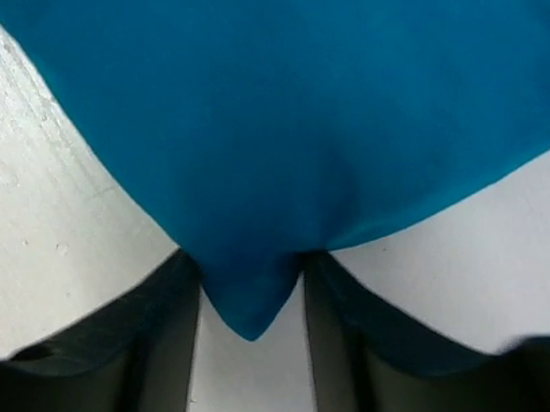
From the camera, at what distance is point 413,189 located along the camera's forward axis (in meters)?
0.142

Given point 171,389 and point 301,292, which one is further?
point 301,292

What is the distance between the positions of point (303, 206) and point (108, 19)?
70mm

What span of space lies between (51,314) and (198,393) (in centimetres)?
5.1

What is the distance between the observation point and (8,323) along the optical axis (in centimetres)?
15.6

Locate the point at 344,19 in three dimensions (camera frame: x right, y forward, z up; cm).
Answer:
(1.7, 13.1, 4.7)

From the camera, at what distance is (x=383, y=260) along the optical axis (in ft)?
0.508

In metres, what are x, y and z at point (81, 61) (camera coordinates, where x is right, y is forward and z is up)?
(-0.050, 0.131, 0.037)

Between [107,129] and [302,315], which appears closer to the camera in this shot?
[107,129]

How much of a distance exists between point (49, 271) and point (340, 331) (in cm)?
9.1

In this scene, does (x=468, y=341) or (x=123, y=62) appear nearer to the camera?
(x=468, y=341)

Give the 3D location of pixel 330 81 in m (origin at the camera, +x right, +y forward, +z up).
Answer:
(0.014, 0.135, 0.032)

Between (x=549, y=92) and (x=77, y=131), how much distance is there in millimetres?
123

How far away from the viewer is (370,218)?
0.144m

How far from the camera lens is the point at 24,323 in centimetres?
15.7

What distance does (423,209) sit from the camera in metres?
0.146

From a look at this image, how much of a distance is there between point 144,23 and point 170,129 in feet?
0.091

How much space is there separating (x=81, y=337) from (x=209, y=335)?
87 mm

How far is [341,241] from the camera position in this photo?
0.482ft

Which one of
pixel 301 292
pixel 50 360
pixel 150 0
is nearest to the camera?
pixel 50 360

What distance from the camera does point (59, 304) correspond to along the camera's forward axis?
155 millimetres

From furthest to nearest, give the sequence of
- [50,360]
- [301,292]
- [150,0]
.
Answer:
[301,292] → [150,0] → [50,360]

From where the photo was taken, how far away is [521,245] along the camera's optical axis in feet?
0.512
